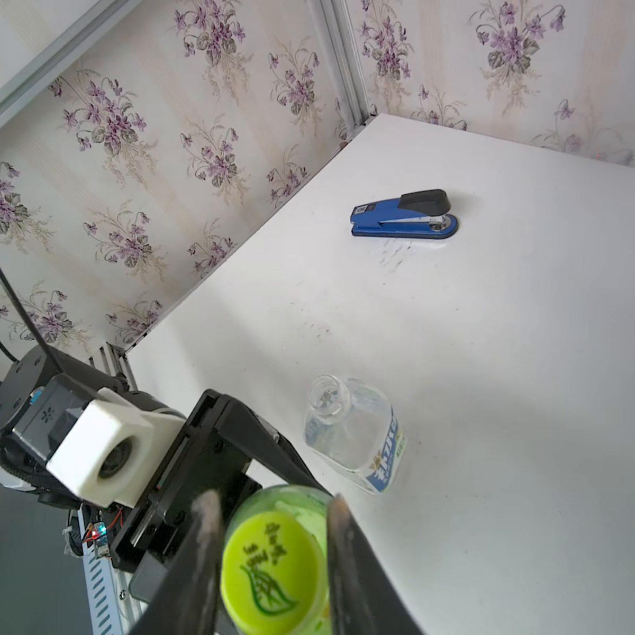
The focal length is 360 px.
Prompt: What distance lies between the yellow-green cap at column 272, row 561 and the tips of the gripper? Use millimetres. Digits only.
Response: 12

